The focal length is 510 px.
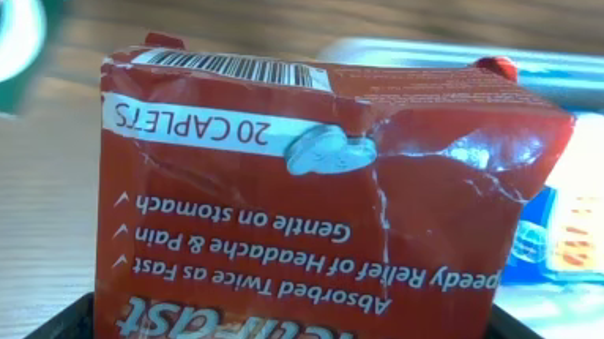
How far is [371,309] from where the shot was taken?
73mm

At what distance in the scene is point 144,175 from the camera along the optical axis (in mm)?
66

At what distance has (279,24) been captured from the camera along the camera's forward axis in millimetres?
282

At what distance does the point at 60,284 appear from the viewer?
253 millimetres

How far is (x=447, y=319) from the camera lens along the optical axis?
74 mm

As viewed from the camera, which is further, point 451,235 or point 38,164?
point 38,164

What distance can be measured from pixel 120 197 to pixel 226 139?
0.054 feet

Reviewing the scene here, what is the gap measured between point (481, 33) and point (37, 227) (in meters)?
0.279

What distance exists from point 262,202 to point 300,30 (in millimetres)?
233

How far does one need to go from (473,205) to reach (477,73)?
27 mm

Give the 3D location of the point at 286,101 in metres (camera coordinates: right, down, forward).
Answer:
(-0.002, -0.009, 0.065)

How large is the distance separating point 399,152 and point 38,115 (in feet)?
0.758

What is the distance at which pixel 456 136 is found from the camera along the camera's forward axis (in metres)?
0.067

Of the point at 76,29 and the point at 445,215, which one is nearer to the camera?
the point at 445,215

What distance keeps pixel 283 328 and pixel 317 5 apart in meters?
0.244

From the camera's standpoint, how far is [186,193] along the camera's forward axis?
0.067 m

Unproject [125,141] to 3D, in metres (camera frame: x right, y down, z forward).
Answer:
(-0.023, -0.004, 0.065)

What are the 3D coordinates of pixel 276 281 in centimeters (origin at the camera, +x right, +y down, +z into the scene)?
(-0.4, 1.5, 7.1)

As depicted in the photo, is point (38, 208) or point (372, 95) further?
point (38, 208)

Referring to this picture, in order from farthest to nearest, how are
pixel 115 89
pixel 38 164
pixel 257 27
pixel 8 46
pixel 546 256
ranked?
pixel 546 256 > pixel 257 27 > pixel 38 164 > pixel 8 46 > pixel 115 89

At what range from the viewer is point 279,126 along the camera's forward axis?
0.065 metres

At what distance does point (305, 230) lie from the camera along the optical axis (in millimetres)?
69

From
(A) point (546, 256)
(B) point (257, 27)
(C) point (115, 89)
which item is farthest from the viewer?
(A) point (546, 256)
